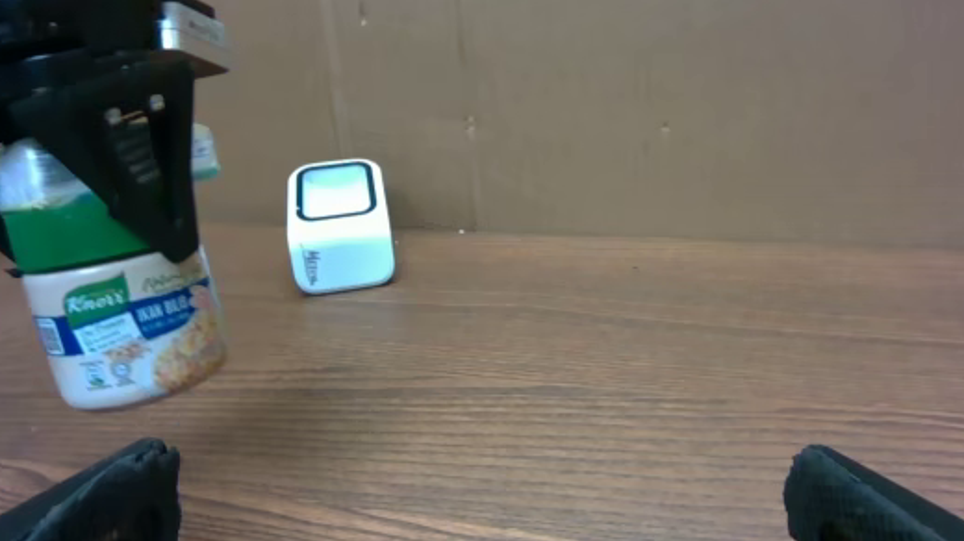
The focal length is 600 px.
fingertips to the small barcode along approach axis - 12.4cm
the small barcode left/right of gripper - left
